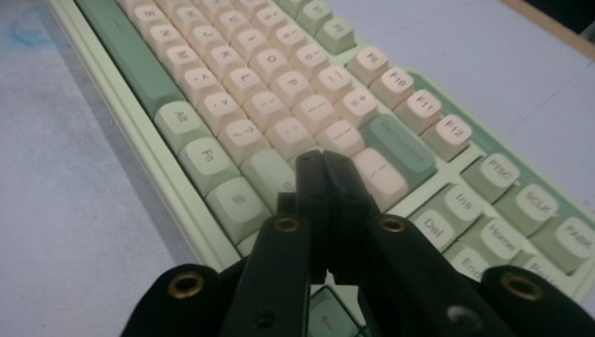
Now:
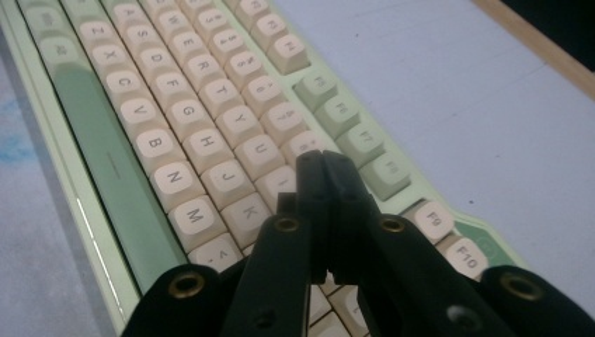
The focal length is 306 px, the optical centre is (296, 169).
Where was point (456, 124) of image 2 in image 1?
[410, 35]
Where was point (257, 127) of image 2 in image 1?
[232, 6]
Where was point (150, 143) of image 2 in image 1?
[146, 13]
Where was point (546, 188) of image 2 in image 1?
[489, 80]
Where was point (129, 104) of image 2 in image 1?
out of view
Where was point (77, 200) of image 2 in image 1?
[90, 53]
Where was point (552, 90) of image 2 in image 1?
[498, 15]
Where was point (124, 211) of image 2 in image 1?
[127, 51]
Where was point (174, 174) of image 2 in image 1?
[166, 31]
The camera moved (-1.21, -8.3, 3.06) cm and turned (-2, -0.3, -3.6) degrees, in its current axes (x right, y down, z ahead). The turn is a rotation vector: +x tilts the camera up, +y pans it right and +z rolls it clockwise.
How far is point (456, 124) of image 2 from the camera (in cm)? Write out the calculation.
In image 1: (410, 35)
Lens distortion: small
Without the rotation = (410, 35) rotated by (2, 0.3, 3.6) degrees = (422, 29)
Parallax in y = 29 - 124 = -95 px
Pixels from centre = 29 - 169 = -140 px
Depth = (focal length · move down - pixels from centre · move ahead) / parallax = (306 · (-8.3) - (-140) · 3.06) / (-95) = (-2539.8 - (-428.4)) / (-95) = -2111.4 / (-95) = 22.2 cm
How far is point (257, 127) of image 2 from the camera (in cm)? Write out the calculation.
In image 1: (232, 6)
Lens distortion: small
Without the rotation = (232, 6) rotated by (2, 0.3, 3.6) degrees = (243, -12)
Parallax in y = -12 - 127 = -139 px
Pixels from centre = -12 - 169 = -181 px
Depth = (focal length · move down - pixels from centre · move ahead) / parallax = (306 · (-8.3) - (-181) · 3.06) / (-139) = (-2539.8 - (-553.86)) / (-139) = -1985.94 / (-139) = 14.3 cm
